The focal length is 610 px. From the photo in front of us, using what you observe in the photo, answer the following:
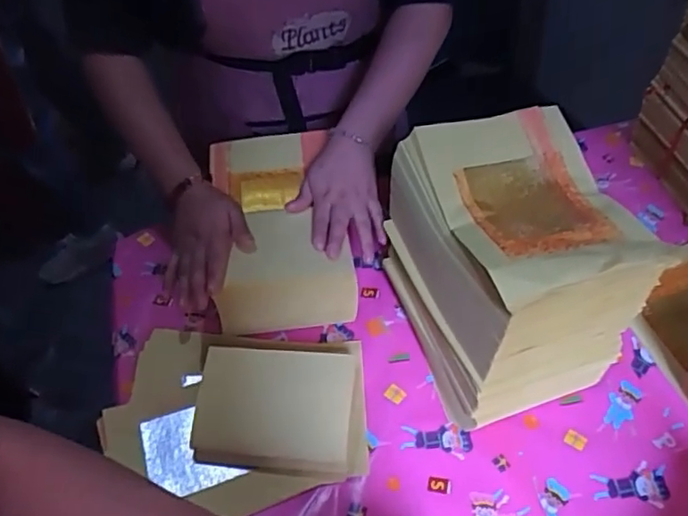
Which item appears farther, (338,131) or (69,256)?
(69,256)

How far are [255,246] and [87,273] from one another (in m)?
1.214

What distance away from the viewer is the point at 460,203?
56.4cm

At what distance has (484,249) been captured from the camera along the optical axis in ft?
1.685

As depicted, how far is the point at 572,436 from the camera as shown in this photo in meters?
0.635

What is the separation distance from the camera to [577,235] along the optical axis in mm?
520

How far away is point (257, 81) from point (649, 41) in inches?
46.09

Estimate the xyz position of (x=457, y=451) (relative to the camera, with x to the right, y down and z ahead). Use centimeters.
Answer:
(12.0, 20.4, 63.5)

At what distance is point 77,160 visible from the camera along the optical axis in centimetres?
166.1

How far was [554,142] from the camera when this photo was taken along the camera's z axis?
1.950 feet

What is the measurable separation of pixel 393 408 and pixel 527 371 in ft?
0.544

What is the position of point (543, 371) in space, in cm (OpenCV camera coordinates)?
(19.2, 10.9, 57.4)

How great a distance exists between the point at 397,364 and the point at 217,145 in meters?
0.357

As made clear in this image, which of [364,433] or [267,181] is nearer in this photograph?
[364,433]

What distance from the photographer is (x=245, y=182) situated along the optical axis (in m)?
0.747

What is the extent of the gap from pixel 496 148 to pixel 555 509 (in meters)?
0.364

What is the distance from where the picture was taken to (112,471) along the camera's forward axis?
390mm

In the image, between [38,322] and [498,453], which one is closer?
[498,453]

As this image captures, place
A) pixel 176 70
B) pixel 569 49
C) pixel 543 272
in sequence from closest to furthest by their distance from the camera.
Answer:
1. pixel 543 272
2. pixel 176 70
3. pixel 569 49

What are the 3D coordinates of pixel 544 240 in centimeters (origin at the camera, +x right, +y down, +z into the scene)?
(17.3, -1.5, 51.5)

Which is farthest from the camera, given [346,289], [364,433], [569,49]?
[569,49]

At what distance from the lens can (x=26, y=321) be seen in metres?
1.691

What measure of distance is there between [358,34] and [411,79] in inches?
5.57
